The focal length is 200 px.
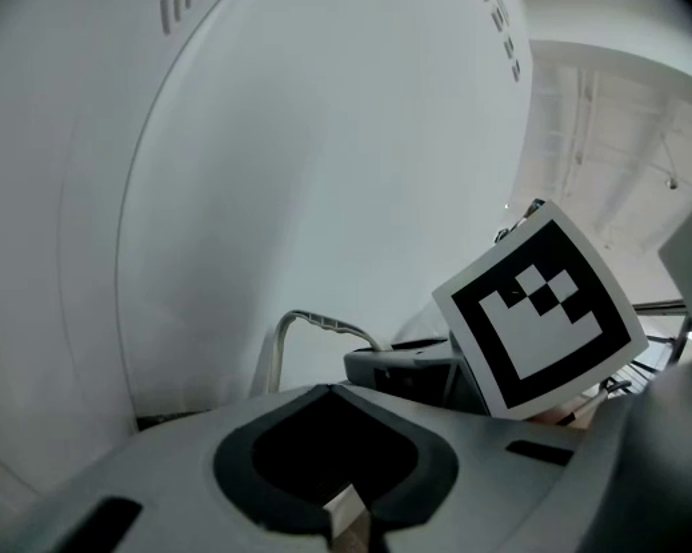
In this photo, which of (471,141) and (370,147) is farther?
(471,141)

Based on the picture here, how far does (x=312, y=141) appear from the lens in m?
0.217

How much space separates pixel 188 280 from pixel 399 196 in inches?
13.91

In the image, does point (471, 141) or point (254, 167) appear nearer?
point (254, 167)

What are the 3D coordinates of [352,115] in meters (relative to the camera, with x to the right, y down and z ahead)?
(0.013, -0.216, 0.232)

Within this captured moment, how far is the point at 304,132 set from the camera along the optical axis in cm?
20.5

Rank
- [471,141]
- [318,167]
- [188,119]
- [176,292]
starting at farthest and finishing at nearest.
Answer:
1. [471,141]
2. [318,167]
3. [176,292]
4. [188,119]

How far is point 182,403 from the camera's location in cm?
22.8

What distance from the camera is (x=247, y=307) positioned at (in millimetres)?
250

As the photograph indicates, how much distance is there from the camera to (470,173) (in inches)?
19.80

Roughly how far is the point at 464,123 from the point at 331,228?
0.458 metres

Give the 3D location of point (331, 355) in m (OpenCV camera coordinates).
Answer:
(-0.031, 0.175, 0.427)

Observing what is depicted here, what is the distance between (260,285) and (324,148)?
196mm

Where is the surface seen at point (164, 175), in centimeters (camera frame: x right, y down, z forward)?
(-16.6, -9.8, 13.5)

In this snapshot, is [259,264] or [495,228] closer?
[259,264]

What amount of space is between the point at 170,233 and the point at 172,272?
43 millimetres

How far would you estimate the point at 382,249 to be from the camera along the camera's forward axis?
1.257 feet

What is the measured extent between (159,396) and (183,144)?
1.107 feet

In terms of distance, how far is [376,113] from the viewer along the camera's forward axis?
25.2 centimetres

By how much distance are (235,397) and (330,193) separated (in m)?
0.381

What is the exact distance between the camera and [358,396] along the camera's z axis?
87 millimetres

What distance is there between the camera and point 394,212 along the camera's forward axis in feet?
1.186

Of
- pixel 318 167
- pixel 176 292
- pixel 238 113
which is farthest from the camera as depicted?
pixel 318 167
